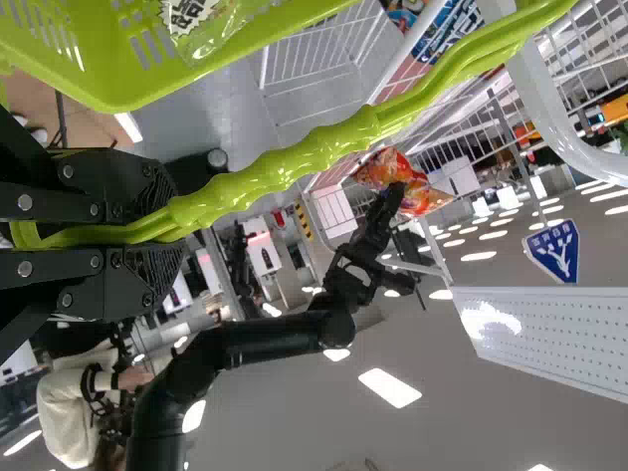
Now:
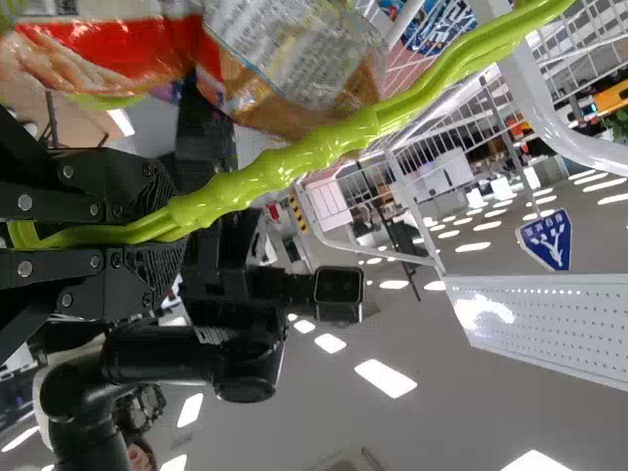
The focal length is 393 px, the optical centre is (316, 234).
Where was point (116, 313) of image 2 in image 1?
on the gripper
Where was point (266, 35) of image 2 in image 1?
moved
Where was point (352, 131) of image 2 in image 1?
moved
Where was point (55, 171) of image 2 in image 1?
on the gripper
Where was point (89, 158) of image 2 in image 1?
on the gripper
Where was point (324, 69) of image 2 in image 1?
moved
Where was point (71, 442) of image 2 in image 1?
moved
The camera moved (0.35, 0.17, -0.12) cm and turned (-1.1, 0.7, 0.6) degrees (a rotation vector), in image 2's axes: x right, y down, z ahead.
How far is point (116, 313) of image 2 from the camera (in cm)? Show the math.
Same point in image 1: it moves with the camera, so can't triangulate
Depth: about 14.2 cm
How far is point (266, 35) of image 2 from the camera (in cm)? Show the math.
Same point in image 1: it moved, so can't triangulate
Depth: about 17.7 cm
